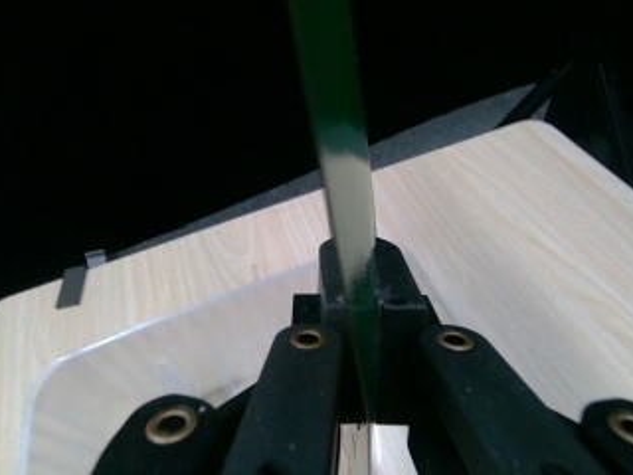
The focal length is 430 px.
Point (400, 246) is at a depth of 39 centimetres.
Relative to the camera, point (542, 206) sits at a depth of 40 centimetres.
Point (254, 309) and point (487, 377) sit about 23 centimetres from each other.
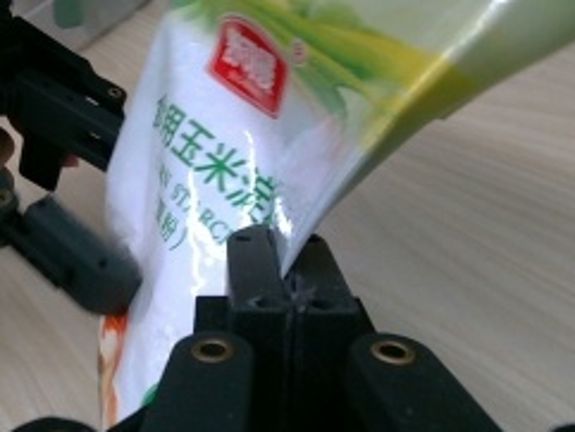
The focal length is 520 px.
Point (99, 106) is at a depth of 20 centimetres.
Relative to the camera, point (139, 354) sits at a depth of 14 centimetres.
Point (99, 106) and point (492, 311) sit about 18 centimetres from each other.
